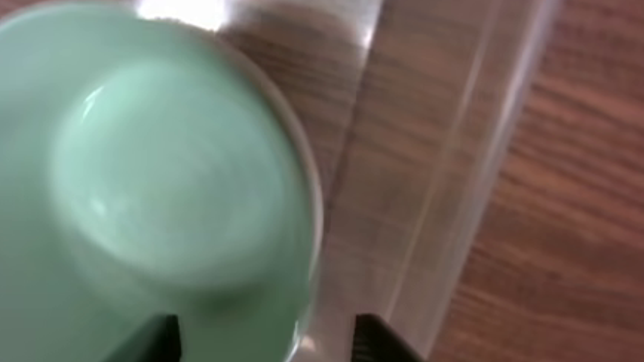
The distance between the camera and the teal bowl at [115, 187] comes out to 18 cm.
To be in line with the teal bowl, the fingertips should slide 5 cm left.
